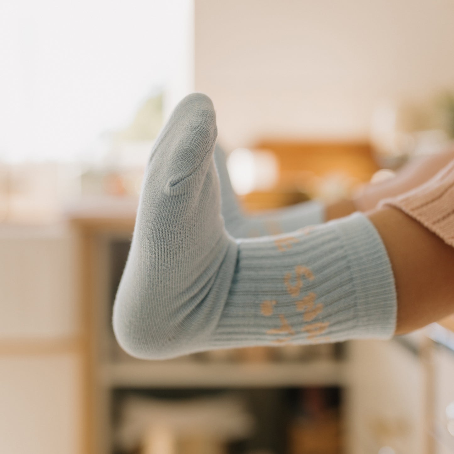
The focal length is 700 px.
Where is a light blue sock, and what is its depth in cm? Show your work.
Position in the image: (242, 273)
Edge pixels: (135, 225), (394, 323)
Size in pixels = √((394 - 135)² + (323 - 225)²) = 277 px
True size ≈ 14.6 cm
Depth = focal length · true size / size in pixels = 700 · 14.6 / 277 = 36.9 cm
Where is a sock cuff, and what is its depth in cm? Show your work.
Position in the image: (369, 277)
Edge pixels: (355, 213), (382, 338)
Size in pixels = √((382 - 355)² + (338 - 213)²) = 128 px
True size ≈ 6.7 cm
Depth = focal length · true size / size in pixels = 700 · 6.7 / 128 = 36.6 cm
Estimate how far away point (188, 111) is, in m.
0.359
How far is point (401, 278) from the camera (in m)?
0.362
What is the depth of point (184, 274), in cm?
36.7
